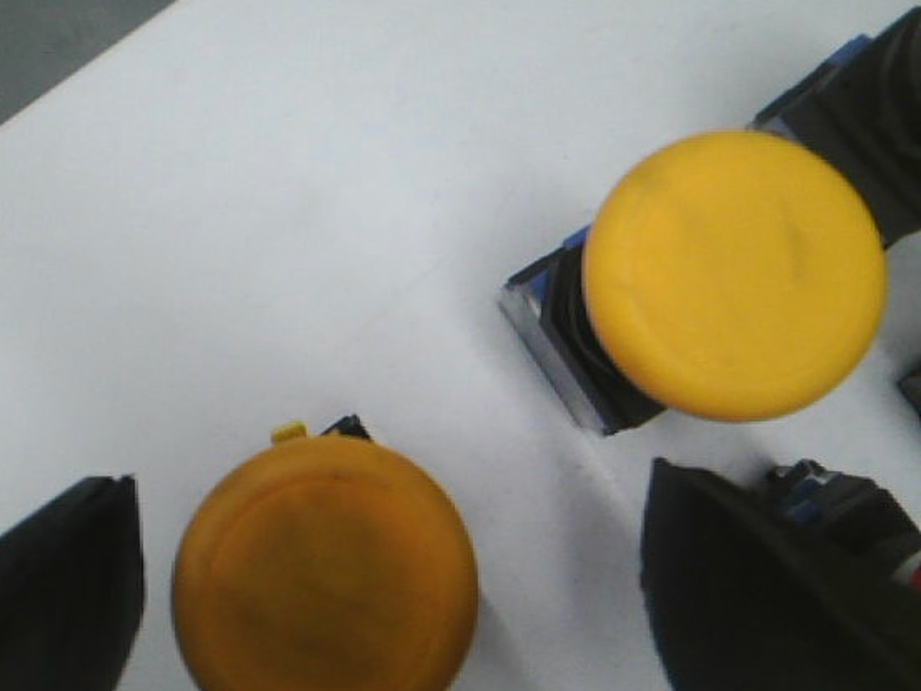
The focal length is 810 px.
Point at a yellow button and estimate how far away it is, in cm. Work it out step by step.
Position in the image: (733, 257)
Edge pixels: (629, 172), (838, 381)
Span in the image = √((838 − 629)² + (381 − 172)²) = 296 px
Physical span ≈ 3.8 cm
Depth = focal length × physical span / span in the image = 810 × 3.8 / 296 = 10.4 cm
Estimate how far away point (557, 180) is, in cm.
18.3
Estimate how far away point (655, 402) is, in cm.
14.4
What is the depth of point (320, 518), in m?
0.101
